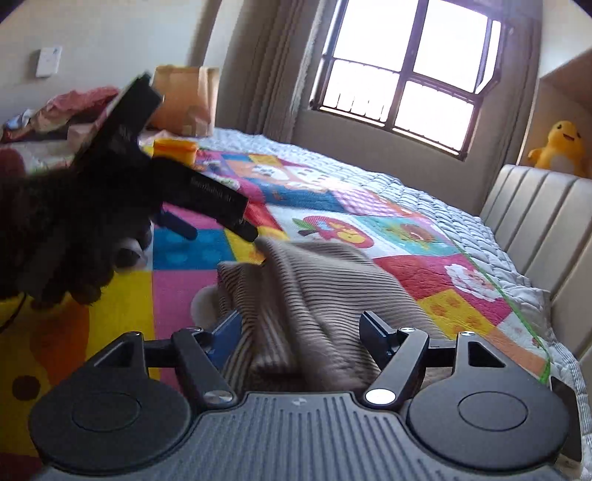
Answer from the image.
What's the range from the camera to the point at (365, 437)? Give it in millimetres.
42
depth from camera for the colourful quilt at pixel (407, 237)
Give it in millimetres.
531
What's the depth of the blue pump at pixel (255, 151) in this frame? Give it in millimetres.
No blue pump in view.
